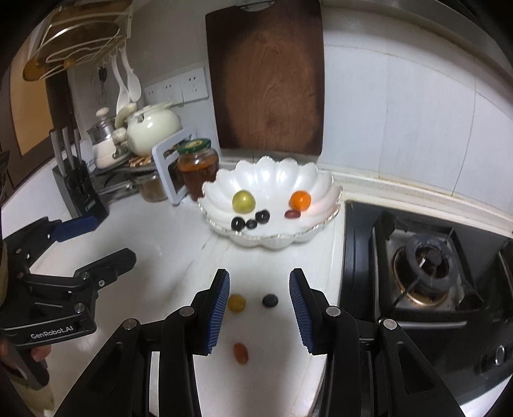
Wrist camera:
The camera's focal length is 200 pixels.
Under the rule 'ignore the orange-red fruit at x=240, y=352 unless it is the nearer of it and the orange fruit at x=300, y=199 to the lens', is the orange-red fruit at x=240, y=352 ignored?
No.
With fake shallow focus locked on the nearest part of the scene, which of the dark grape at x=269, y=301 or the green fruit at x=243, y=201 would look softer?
The green fruit.
